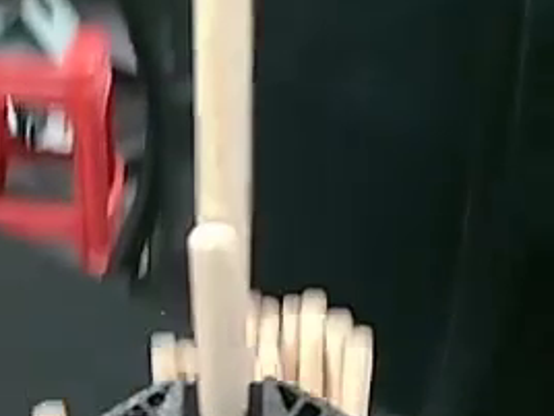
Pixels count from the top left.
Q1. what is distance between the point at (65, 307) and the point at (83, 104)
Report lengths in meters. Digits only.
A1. 0.860

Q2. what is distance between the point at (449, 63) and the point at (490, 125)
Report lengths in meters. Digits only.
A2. 0.047

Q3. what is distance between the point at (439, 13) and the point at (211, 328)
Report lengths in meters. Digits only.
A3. 0.485

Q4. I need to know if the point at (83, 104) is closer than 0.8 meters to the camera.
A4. No

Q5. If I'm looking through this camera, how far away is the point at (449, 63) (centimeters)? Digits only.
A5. 59.3

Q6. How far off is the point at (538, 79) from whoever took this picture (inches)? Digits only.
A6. 24.4

